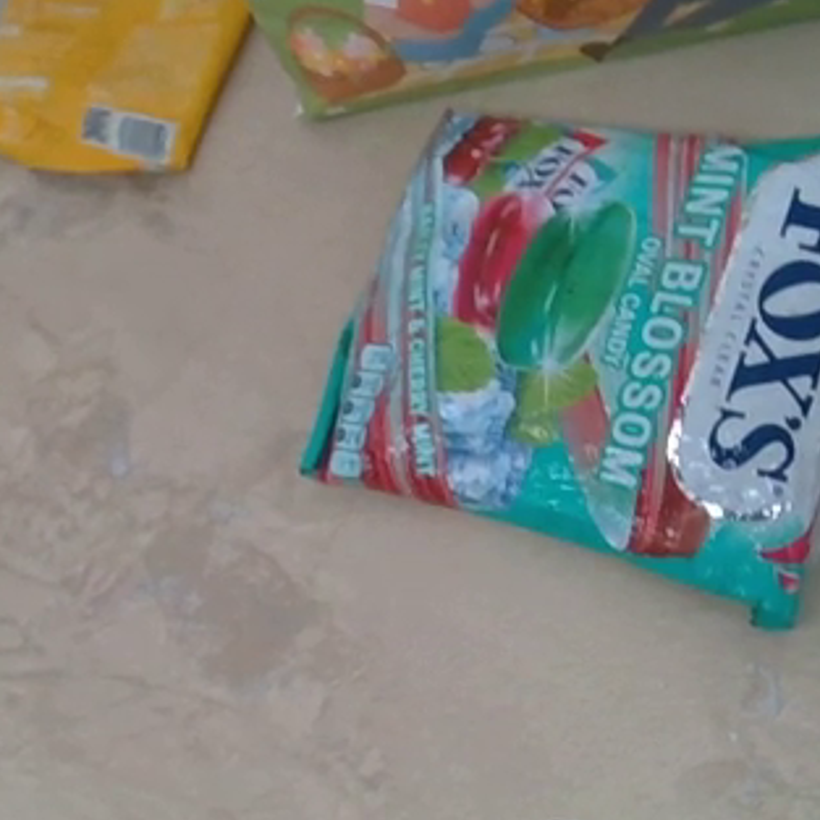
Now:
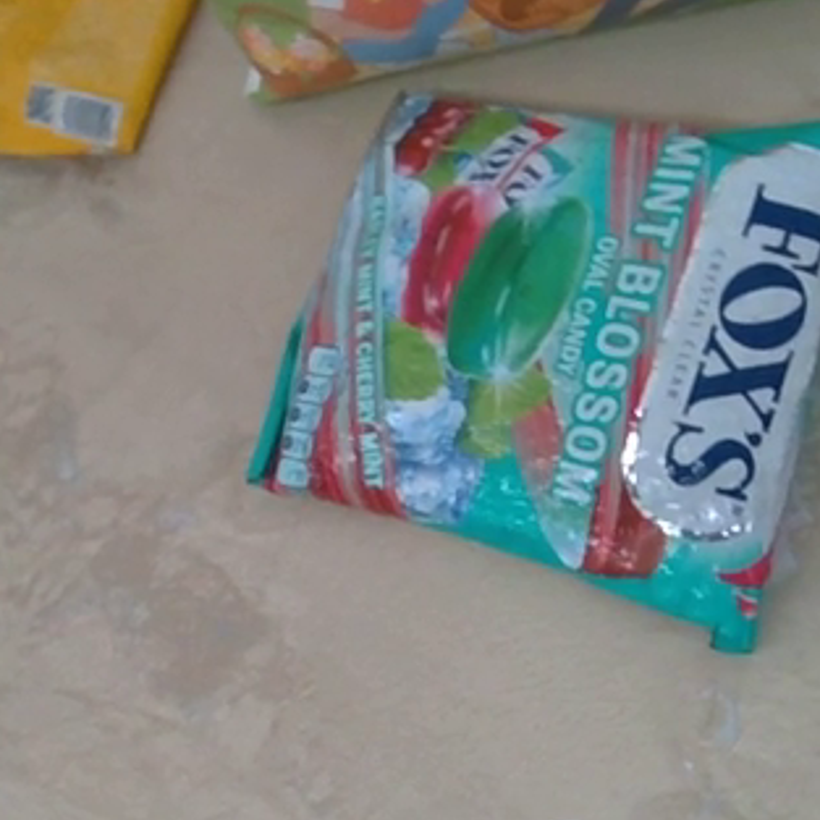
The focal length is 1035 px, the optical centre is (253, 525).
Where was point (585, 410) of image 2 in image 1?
[631, 398]
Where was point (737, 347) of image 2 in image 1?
[776, 338]
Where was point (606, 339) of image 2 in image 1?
[651, 331]
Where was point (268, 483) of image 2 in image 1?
[321, 473]
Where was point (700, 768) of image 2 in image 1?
[744, 739]
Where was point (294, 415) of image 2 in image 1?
[347, 408]
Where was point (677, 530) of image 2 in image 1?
[720, 510]
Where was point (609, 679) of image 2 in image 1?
[653, 656]
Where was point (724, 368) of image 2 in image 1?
[764, 357]
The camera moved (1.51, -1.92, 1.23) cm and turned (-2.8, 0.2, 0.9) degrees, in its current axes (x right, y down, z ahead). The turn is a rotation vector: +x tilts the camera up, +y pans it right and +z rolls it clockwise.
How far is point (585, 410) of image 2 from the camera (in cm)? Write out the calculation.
Same point in image 1: (631, 398)
Lens distortion: small
Without the rotation = (631, 398) rotated by (2.8, -0.2, -0.9) degrees = (627, 341)
Disparity in y = 341 - 410 = -69 px
Pixels from centre = 341 - 525 = -184 px
Depth = (focal length × move down - pixels from centre × move ahead) / disparity = (1035 × (-1.92) - (-184) × 1.23) / (-69) = (-1987.2 - (-226.32)) / (-69) = -1760.88 / (-69) = 25.5 cm
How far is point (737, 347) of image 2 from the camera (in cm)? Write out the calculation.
Same point in image 1: (776, 338)
Lens distortion: small
Without the rotation = (776, 338) rotated by (2.8, -0.2, -0.9) degrees = (773, 277)
Disparity in y = 277 - 347 = -70 px
Pixels from centre = 277 - 525 = -248 px
Depth = (focal length × move down - pixels from centre × move ahead) / disparity = (1035 × (-1.92) - (-248) × 1.23) / (-70) = (-1987.2 - (-305.04)) / (-70) = -1682.16 / (-70) = 24.0 cm
